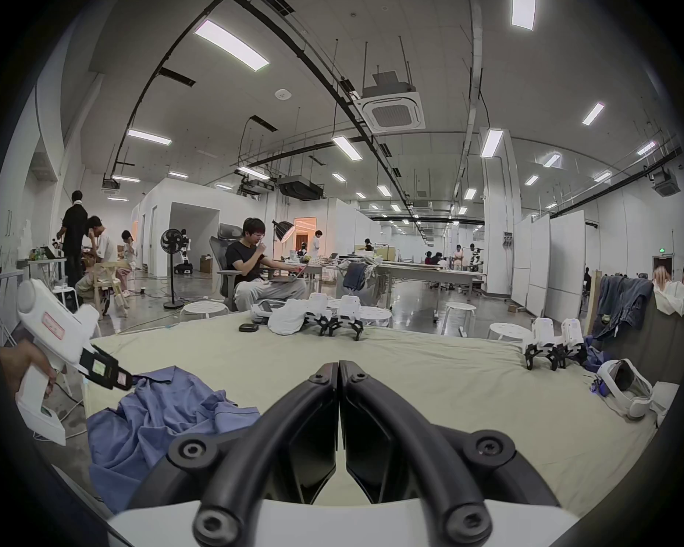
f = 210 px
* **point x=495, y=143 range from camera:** 2.96 m
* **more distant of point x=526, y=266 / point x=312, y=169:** point x=312, y=169
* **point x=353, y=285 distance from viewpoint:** 2.40 m
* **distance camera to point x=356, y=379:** 0.08 m
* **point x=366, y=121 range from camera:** 3.03 m
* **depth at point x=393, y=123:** 2.99 m
